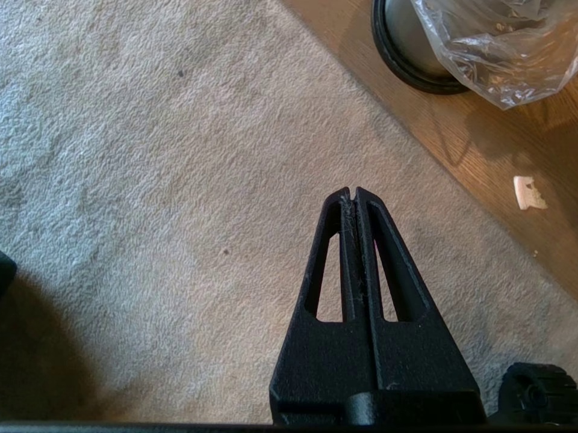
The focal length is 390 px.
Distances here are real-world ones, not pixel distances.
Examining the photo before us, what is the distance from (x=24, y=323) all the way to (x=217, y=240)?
336mm

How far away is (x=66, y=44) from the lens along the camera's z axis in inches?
24.62

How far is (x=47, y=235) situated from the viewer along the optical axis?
2.102 ft

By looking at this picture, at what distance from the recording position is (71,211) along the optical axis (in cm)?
63.6

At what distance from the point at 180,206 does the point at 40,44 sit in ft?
1.063

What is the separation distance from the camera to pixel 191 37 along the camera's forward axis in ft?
2.011

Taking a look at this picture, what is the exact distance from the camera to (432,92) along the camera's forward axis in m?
0.589

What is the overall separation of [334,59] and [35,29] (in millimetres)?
457

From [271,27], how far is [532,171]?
463mm

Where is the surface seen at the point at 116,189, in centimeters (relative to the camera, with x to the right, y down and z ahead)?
(-26.6, -4.1, 63.0)

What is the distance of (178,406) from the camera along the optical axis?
0.638m

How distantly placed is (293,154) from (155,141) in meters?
0.213

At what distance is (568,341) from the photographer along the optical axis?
0.594 m

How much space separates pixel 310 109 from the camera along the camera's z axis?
60.6 centimetres

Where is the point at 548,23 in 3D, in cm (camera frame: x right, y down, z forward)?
(22.7, -16.9, 32.6)

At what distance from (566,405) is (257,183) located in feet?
1.707

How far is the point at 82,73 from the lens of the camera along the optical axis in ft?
2.052

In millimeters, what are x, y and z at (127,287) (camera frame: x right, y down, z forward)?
(-252, 112, 635)
